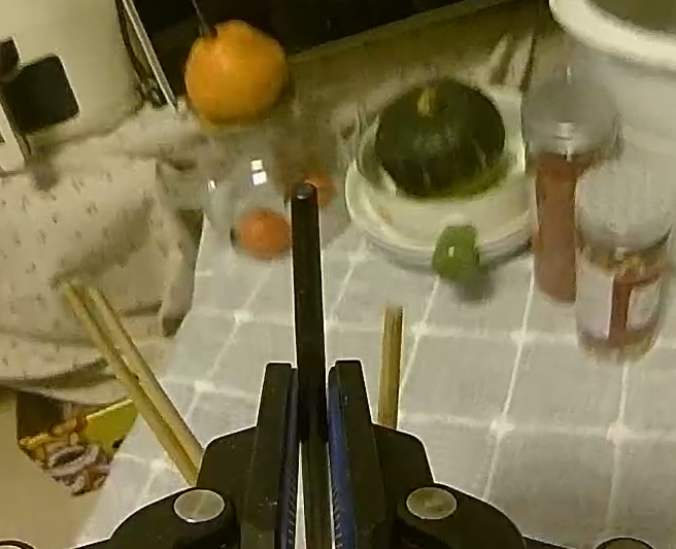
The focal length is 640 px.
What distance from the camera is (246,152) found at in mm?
492

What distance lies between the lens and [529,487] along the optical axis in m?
0.336

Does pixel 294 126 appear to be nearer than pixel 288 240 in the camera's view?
Yes

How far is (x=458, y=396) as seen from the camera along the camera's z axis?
15.52 inches

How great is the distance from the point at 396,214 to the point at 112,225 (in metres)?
0.307

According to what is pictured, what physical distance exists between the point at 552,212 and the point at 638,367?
0.114 meters

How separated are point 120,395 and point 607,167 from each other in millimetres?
616

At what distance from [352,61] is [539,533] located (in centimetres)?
44.3

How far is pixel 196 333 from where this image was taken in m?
0.498

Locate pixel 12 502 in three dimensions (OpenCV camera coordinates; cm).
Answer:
(-46.6, 34.1, 79.6)

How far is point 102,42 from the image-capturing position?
58.4cm

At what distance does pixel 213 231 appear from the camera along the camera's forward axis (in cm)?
58.8

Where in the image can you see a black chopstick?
[305,279]

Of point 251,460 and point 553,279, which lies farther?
point 553,279

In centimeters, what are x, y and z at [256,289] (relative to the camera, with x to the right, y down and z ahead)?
(-6.6, 1.3, 51.4)

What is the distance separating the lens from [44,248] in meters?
0.607

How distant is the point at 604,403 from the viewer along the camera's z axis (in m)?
0.359

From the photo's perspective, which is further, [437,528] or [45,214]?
[45,214]
